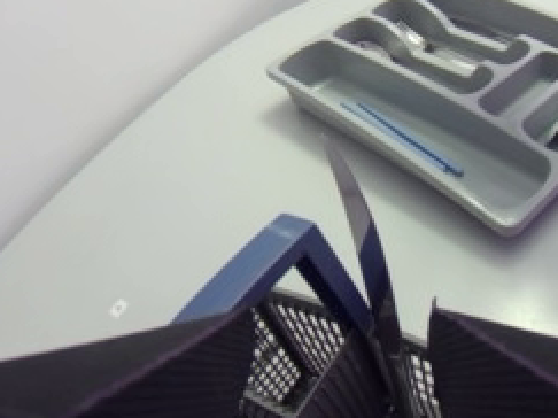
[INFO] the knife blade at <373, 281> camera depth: 23.2 cm
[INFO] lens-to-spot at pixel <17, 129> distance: 63.8 cm
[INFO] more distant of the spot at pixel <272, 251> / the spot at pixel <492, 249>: the spot at pixel <492, 249>
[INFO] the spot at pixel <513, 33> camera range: 57.4 cm
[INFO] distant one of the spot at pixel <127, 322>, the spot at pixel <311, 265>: the spot at pixel <127, 322>
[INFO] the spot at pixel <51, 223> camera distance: 63.6 cm
